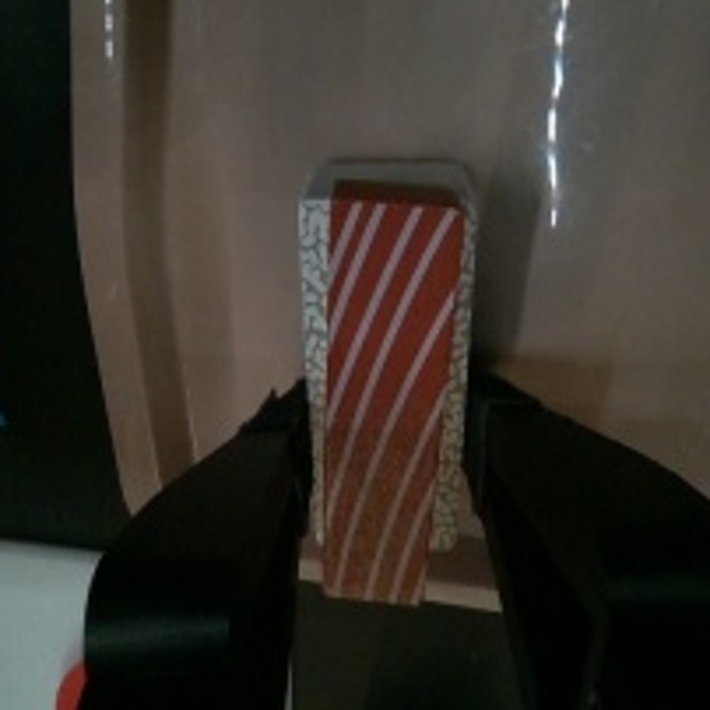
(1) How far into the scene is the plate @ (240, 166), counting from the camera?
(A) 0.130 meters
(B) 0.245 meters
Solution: A
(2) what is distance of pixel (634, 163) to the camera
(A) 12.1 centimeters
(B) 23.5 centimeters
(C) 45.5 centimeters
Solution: A
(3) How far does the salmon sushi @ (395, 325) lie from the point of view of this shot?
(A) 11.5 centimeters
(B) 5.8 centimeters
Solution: A
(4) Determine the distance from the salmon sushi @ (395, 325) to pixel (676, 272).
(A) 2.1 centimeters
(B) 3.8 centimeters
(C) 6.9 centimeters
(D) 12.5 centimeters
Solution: C
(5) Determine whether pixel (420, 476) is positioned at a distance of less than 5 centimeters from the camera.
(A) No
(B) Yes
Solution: A
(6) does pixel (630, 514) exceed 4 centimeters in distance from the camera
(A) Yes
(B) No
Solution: A
